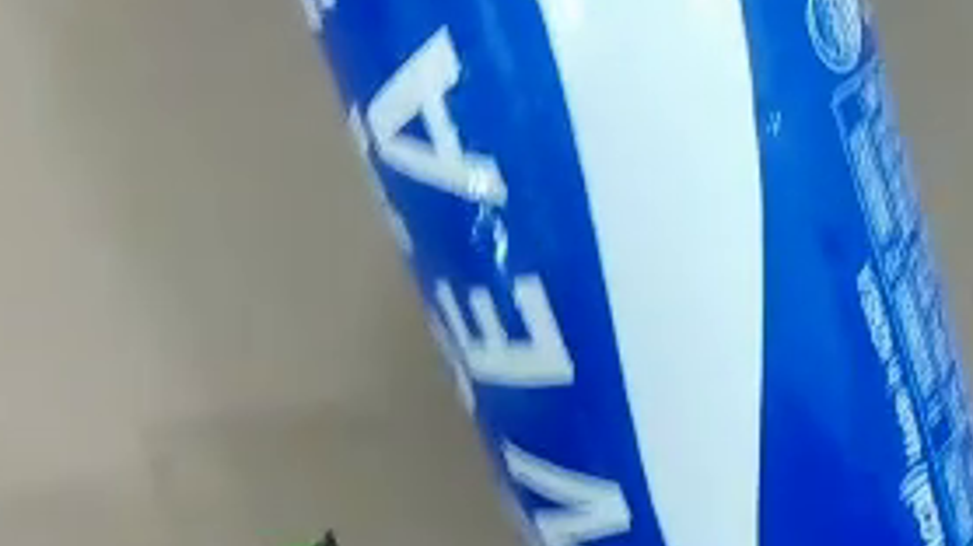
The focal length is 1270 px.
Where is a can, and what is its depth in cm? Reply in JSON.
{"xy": [603, 155], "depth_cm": 10.0}
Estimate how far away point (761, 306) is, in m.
0.105
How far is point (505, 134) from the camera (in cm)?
10.0
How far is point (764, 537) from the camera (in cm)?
11.1
